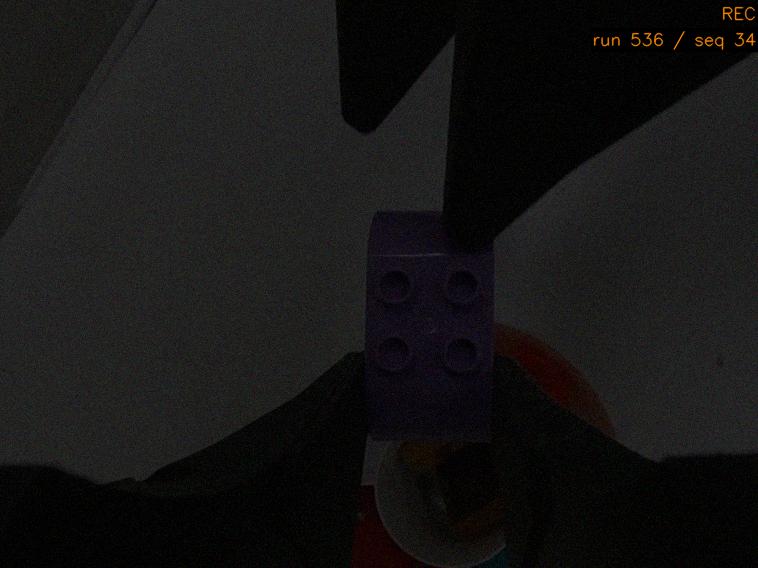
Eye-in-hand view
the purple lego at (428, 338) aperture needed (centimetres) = 3.2
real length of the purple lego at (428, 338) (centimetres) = 5.9
